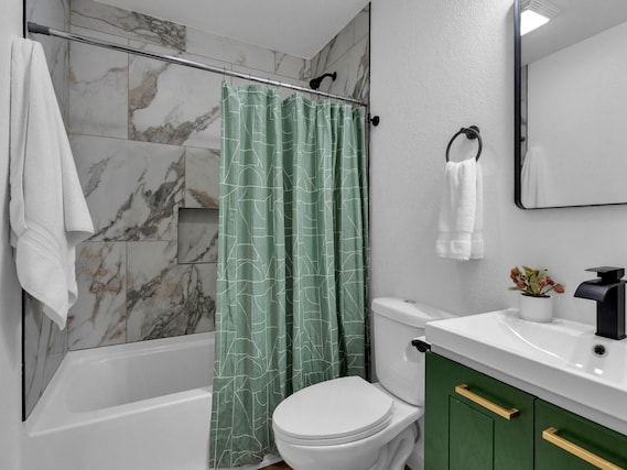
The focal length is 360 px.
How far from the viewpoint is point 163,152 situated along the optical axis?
2.37m

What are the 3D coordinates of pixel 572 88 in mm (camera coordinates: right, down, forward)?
(831, -470, 1105)

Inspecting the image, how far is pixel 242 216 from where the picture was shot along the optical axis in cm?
175

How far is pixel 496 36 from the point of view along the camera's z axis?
52.0 inches

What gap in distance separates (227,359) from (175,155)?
1423 mm

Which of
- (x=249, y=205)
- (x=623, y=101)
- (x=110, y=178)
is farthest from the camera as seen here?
(x=110, y=178)

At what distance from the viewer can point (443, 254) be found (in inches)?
55.0

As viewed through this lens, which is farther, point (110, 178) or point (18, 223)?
point (110, 178)

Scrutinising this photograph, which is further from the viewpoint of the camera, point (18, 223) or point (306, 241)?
point (306, 241)

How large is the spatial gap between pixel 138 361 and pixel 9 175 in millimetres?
1371

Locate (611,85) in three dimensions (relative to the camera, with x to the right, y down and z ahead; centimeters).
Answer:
(87, -44, 101)

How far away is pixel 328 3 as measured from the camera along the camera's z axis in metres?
2.12

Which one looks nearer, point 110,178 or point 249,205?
point 249,205

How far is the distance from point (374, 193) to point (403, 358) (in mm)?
945

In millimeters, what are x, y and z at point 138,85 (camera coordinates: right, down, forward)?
(-1114, -955, 2313)

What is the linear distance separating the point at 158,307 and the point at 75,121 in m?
1.22

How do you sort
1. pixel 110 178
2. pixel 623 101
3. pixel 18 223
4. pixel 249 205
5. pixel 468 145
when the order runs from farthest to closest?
1. pixel 110 178
2. pixel 249 205
3. pixel 468 145
4. pixel 18 223
5. pixel 623 101

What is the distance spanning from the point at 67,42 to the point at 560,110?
2555 millimetres

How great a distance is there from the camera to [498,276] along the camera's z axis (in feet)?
4.36

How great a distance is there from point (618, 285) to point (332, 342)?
129cm

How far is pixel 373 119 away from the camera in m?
2.04

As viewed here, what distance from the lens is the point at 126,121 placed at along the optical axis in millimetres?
2273

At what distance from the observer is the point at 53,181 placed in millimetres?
1258
